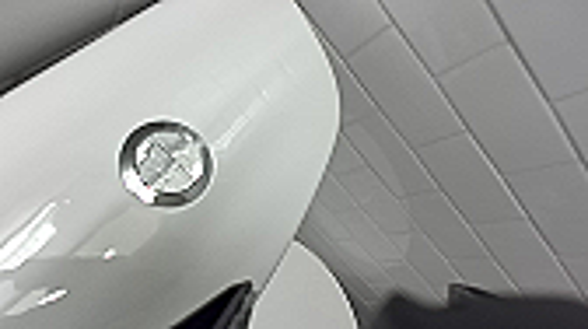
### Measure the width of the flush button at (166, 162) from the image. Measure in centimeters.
That'd be about 5.6 cm.

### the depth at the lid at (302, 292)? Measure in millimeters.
About 700 mm from the camera.

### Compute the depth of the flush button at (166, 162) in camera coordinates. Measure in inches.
Close to 8.1 in.

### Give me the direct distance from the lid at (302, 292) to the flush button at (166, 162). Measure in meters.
Somewhere around 0.575 m.

